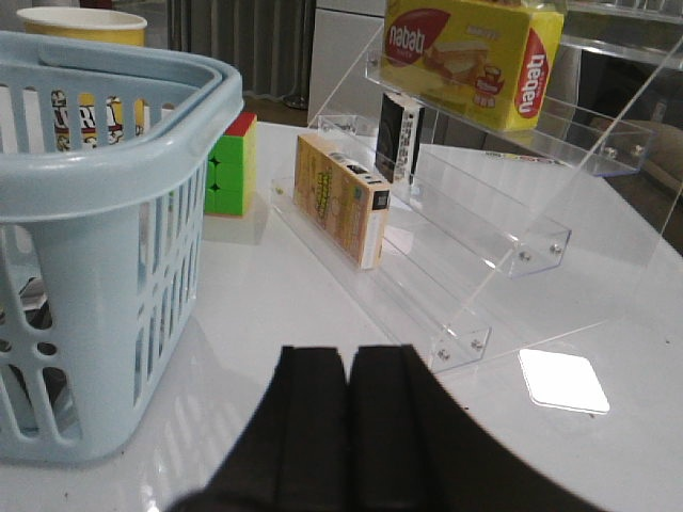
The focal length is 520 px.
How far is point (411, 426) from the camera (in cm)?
8.7
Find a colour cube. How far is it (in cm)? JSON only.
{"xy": [233, 164], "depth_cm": 53.9}
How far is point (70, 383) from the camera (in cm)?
24.6
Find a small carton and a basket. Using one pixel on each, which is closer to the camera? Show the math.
Small carton: pixel (339, 196), depth: about 49.9 cm
Basket: pixel (97, 213), depth: about 18.6 cm
Comparison: 18.6 < 49.9
Closer: basket
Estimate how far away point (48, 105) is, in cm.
36.8
